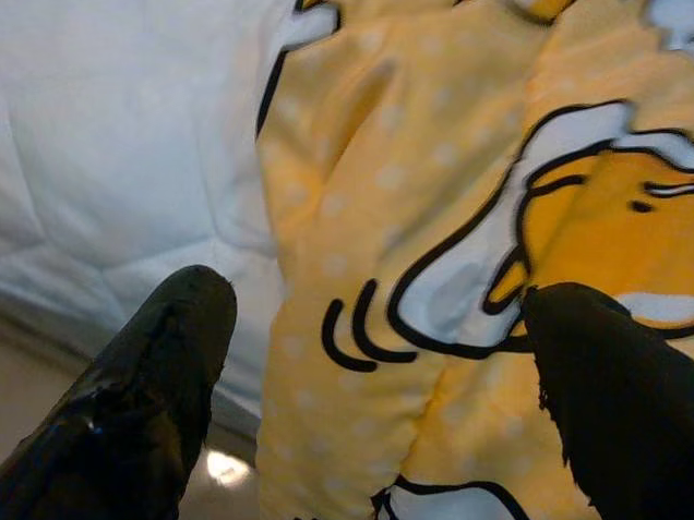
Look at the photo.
[request] I want to know how far pixel 319,88 is from the camera.
Options: 22 centimetres | 8 centimetres | 38 centimetres | 13 centimetres
[reply] 22 centimetres
[request] For this image, determine the depth of the yellow cloth at 435,216.
Options: 65 centimetres | 12 centimetres | 21 centimetres | 37 centimetres
[reply] 21 centimetres
[request] Is pixel 291,241 in excess of 57 centimetres from the lens?
Options: Yes | No
[reply] No
[request] For pixel 268,222 and pixel 410,349, which is farther from the camera?
Options: pixel 268,222 | pixel 410,349
[reply] pixel 268,222
[request] How far from the camera would you say pixel 689,143 is?
Options: 24 centimetres | 15 centimetres
[reply] 24 centimetres
